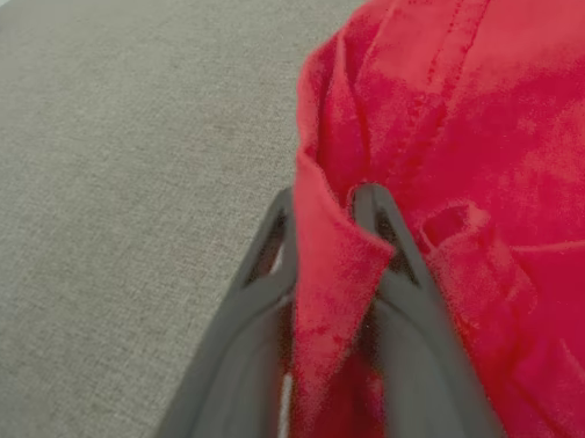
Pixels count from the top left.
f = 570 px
Operator: How far is point <143, 355> from where the picture was taken? [centimetres]
Robot: Approx. 17.8 centimeters.
Operator: Point <380, 136> from point <36, 363>, distance? [centimetres]
Robot: Approx. 14.1 centimeters.
Operator: Let me know the depth of point <380, 136>. [centimetres]
Robot: Approx. 12.5 centimeters.
Operator: How far into the scene is point <271, 42>, counting from the camera? [centimetres]
Robot: Approx. 25.9 centimeters.
